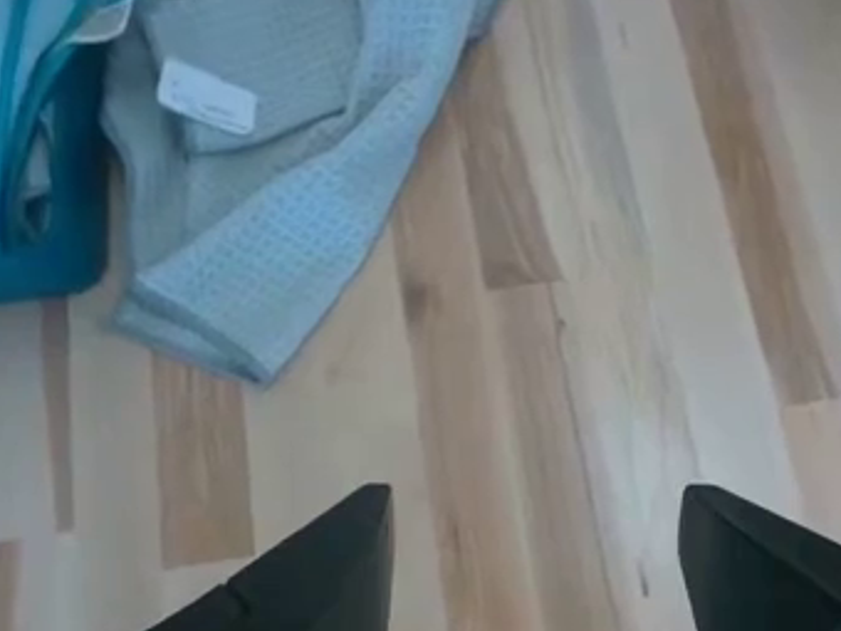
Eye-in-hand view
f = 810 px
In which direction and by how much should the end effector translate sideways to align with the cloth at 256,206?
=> 114 mm to the left
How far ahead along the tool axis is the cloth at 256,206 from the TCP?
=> 313 mm
